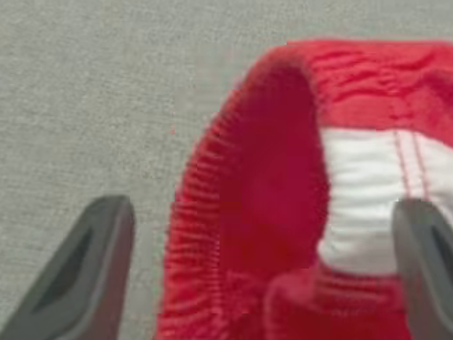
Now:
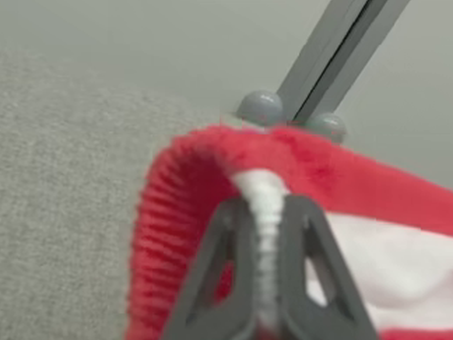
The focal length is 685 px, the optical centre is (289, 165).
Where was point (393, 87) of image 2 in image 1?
out of view
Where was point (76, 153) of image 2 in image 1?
[430, 20]
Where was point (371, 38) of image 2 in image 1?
out of view
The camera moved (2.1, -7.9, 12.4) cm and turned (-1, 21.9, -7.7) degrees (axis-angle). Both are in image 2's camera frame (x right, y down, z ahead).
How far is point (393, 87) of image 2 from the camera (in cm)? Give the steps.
In image 1: out of view, so can't triangulate
Depth by eye ≈ 66.0 cm
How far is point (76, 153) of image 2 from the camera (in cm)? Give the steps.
In image 1: (430, 20)
Lens distortion: small
With the camera's turn undone = (430, 20) rotated by (1, -21.9, 7.7) degrees = (185, 11)
Shift in y = 11 - 153 = -142 px
Pixels from centre = 11 - 165 = -154 px
Depth = (focal length × move down - pixels from centre × move ahead) / shift = (685 × (-7.9) - (-154) × 12.4) / (-142) = (-5411.5 - (-1909.6)) / (-142) = -3501.9 / (-142) = 24.7 cm
